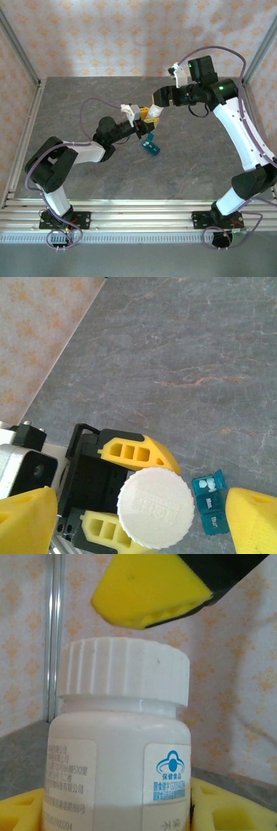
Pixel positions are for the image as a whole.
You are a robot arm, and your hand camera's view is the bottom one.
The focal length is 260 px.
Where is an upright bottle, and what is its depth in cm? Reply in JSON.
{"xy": [118, 758], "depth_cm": 6.0}
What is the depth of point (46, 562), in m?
0.671
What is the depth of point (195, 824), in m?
0.063
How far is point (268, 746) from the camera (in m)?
0.588
